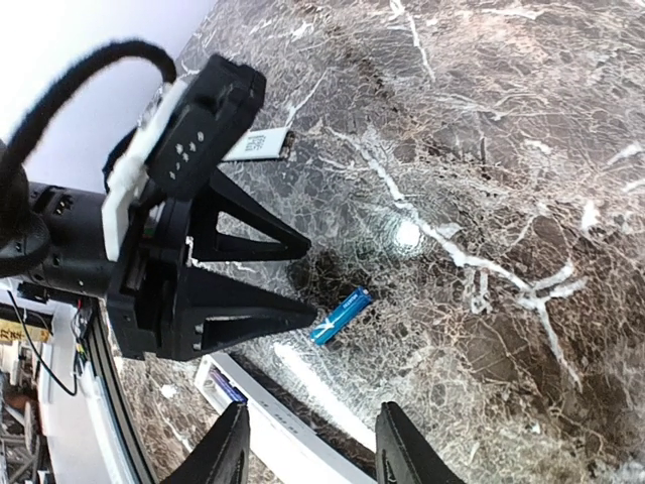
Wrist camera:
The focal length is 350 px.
From where this photo was taken, how far away is pixel (383, 279)?
=> ~189 millimetres
How far away does pixel (351, 167) sit from the point where this was shot?
=> ~226 millimetres
Camera-to-pixel (571, 138) range?
=> ~139 millimetres
What is the direct line distance between pixel (571, 138) and pixel (225, 208)?
=> ~192 millimetres
distance from camera to pixel (406, 28)?
=> ~231 millimetres
